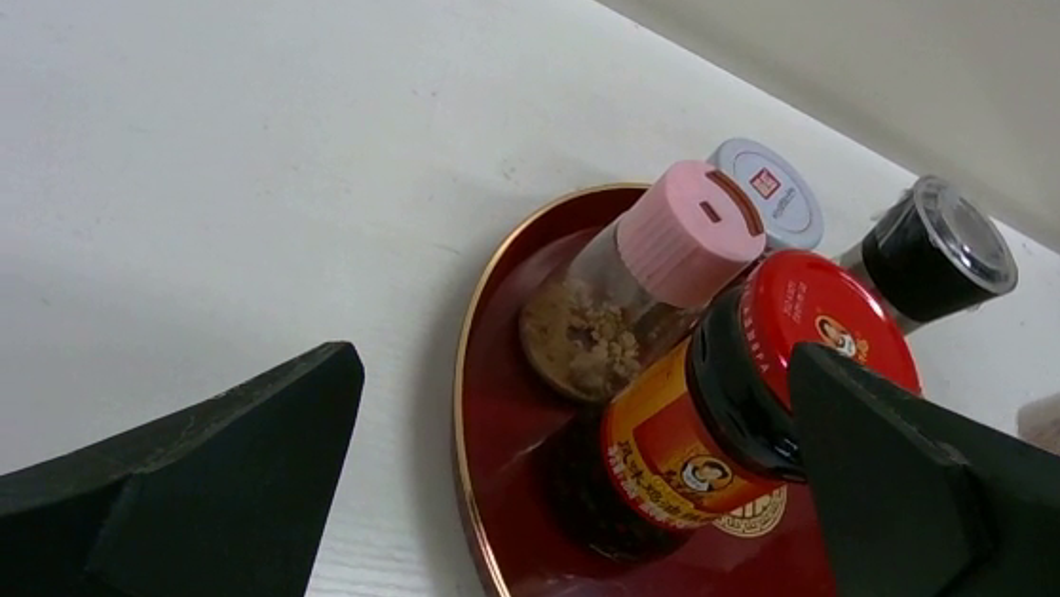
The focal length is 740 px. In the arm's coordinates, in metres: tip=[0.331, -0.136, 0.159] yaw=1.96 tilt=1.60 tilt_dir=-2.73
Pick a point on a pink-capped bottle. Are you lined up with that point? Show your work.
Pink-capped bottle: pixel (694, 234)
Going straight down, the gripper lands at: (342, 576)
Offset right in the picture ≈ 0.065 m
Offset up in the picture ≈ 0.095 m
Picture right, in the arm's axes = (cos(yaw), sin(yaw)) = (cos(1.96), sin(1.96)) = (-0.379, 0.925)
Picture up, in the arm's axes = (-sin(yaw), cos(yaw)) = (-0.925, -0.379)
Move = offset right × picture right + offset up × picture up = 0.065 × (-0.379, 0.925) + 0.095 × (-0.925, -0.379) = (-0.113, 0.024) m
Target = tip + move = (0.331, -0.136) + (-0.113, 0.024) = (0.218, -0.112) m
Length of the move = √((-0.113)² + 0.024²) = 0.116 m
Lined up (within 0.02 m)? 0.116 ≥ 0.02, so no
